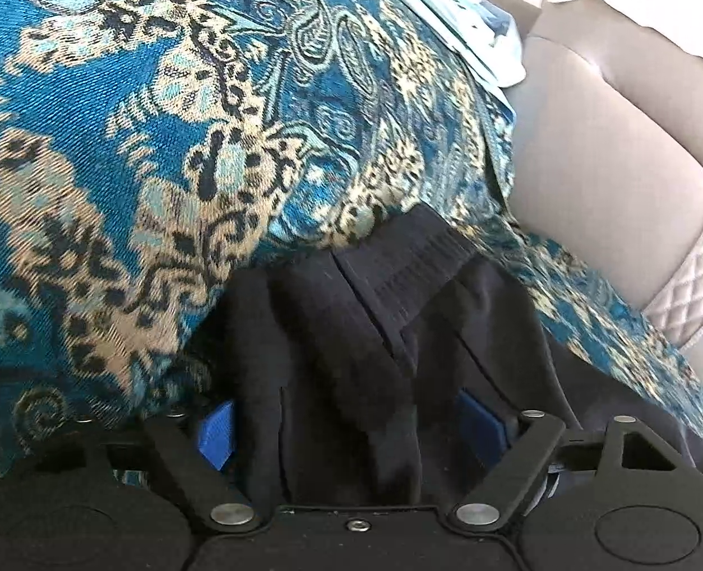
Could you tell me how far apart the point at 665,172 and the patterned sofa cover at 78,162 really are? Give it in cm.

My estimate is 55.1 cm.

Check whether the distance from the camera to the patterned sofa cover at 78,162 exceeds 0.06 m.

Yes

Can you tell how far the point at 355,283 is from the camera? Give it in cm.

Depth: 16.8 cm.

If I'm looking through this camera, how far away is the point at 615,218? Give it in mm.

Somewhere near 418 mm.

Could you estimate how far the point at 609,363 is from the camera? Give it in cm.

Maybe 28.3 cm.

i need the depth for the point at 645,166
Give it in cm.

Its depth is about 39.7 cm.

